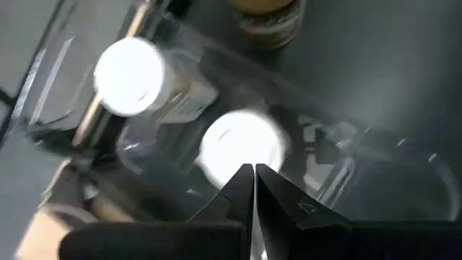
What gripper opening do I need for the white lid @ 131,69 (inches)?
1.8 inches
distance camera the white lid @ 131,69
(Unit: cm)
13.7 centimeters
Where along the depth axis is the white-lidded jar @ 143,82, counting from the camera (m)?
0.137 meters
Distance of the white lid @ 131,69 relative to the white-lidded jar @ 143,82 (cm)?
1.1 centimeters
